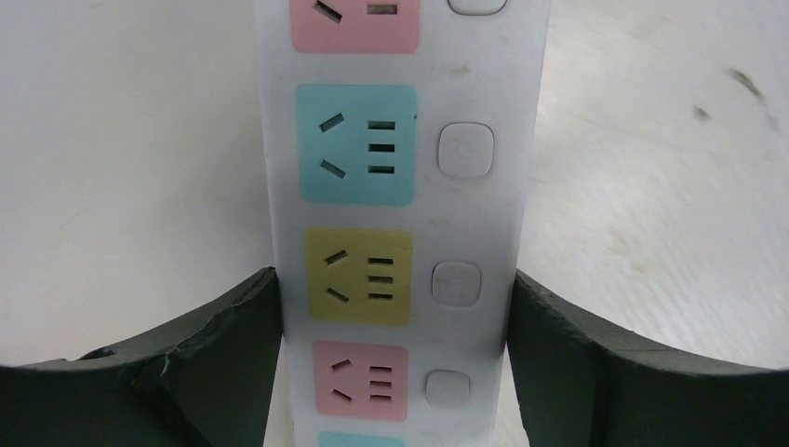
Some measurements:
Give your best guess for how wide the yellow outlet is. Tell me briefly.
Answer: The yellow outlet: about 34 millimeters.
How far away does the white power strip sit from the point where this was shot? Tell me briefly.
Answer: 112 millimeters or so.
